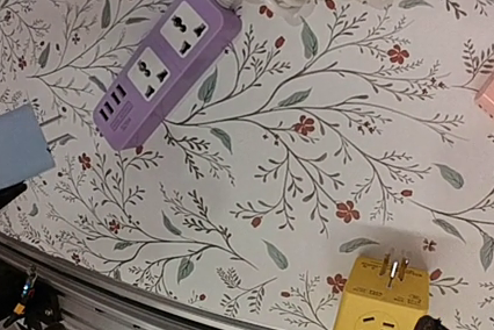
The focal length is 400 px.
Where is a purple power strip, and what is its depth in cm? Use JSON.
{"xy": [183, 44], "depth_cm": 30.1}
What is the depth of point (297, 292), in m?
0.32
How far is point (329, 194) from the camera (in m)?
0.30
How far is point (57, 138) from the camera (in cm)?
42.8
